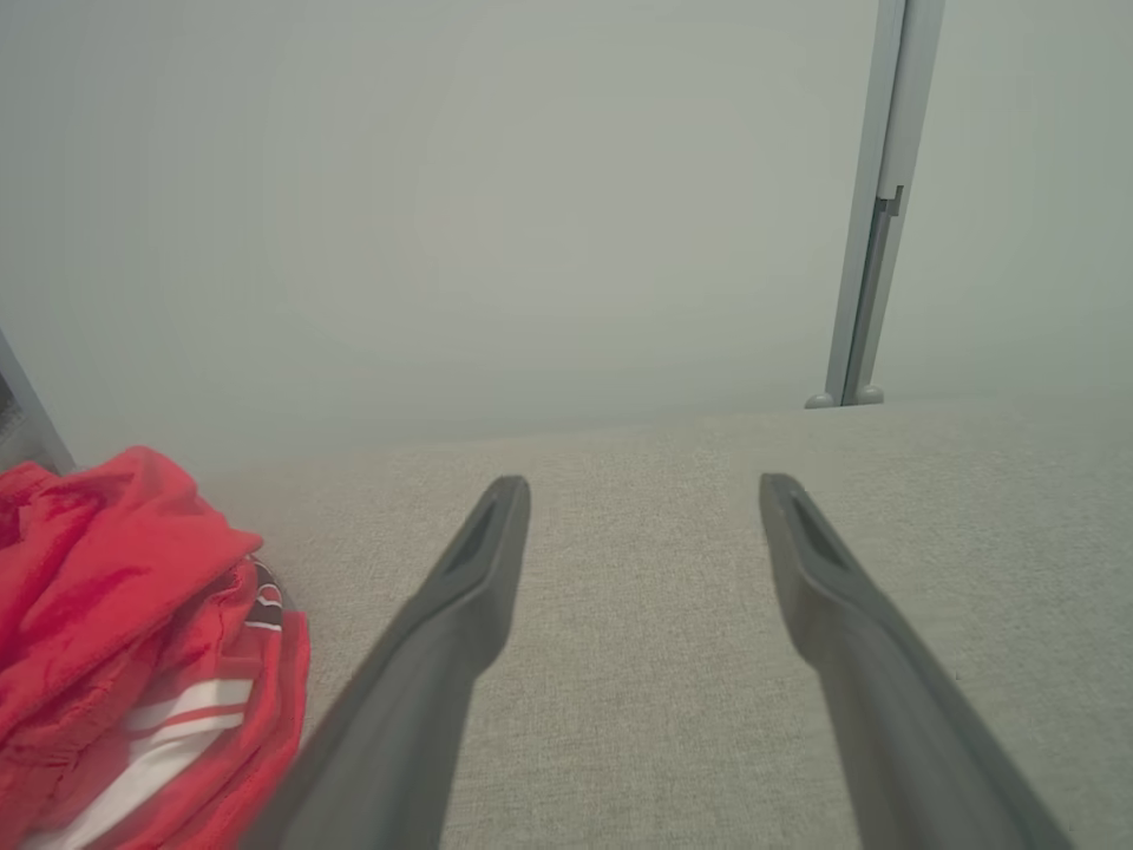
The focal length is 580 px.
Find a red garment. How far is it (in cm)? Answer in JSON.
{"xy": [84, 621], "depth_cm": 19.7}
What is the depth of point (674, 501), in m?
0.38
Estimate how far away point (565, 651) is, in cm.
27.4
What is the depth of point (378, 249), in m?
0.63
